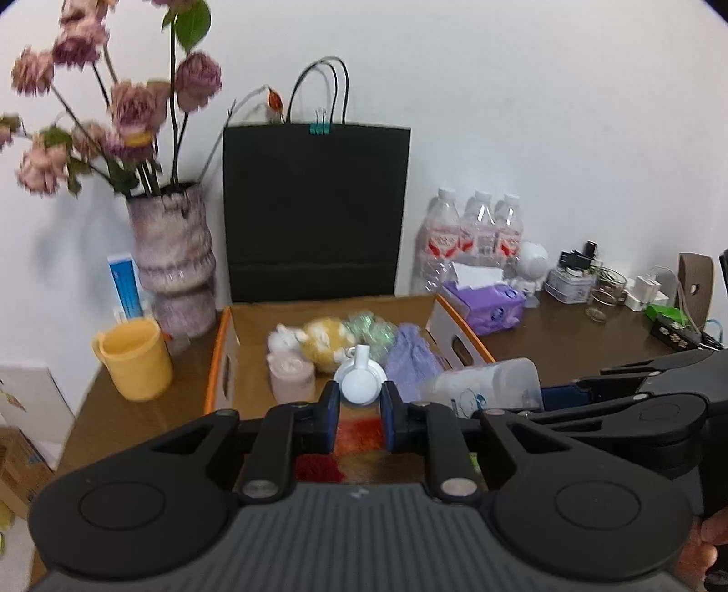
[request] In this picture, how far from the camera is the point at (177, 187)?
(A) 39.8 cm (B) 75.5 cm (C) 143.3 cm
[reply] A
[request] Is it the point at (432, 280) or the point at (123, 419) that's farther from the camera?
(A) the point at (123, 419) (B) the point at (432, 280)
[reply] B
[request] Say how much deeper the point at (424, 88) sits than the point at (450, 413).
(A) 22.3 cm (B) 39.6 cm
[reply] B
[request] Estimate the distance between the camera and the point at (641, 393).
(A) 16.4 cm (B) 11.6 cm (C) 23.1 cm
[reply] B
